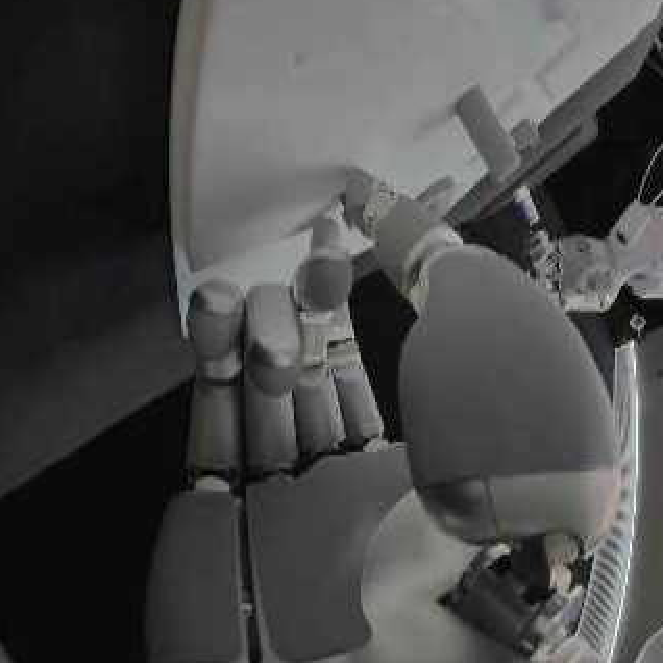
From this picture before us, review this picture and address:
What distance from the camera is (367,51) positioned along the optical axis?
6.2 centimetres

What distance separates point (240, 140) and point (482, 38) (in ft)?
0.323

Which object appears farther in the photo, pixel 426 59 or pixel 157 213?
pixel 157 213

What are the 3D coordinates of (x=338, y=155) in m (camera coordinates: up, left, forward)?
(0.057, -0.002, 0.105)

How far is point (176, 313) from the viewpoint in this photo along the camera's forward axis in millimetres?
167

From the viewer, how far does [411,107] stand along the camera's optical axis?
100mm

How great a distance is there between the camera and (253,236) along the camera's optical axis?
0.122 meters

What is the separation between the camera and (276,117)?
6.9cm

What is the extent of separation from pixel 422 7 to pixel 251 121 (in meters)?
0.055

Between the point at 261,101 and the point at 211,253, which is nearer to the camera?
the point at 261,101

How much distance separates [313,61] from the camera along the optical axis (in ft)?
0.189

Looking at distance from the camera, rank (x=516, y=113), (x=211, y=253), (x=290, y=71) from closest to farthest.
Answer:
(x=290, y=71) < (x=211, y=253) < (x=516, y=113)

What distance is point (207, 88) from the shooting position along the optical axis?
0.159ft

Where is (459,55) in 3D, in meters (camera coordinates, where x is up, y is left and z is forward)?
(0.087, -0.047, 0.079)

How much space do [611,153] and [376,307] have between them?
2.716 m

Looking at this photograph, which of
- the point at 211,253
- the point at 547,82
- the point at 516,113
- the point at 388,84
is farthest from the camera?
the point at 516,113

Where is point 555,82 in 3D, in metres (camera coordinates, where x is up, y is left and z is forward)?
(0.168, -0.185, 0.144)

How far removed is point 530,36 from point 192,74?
0.152m

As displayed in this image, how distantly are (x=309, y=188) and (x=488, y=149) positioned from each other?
0.082 m

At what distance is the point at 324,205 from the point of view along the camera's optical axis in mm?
141

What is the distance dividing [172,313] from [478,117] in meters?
0.192

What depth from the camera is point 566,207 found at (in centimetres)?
197.4

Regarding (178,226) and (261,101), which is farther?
(178,226)
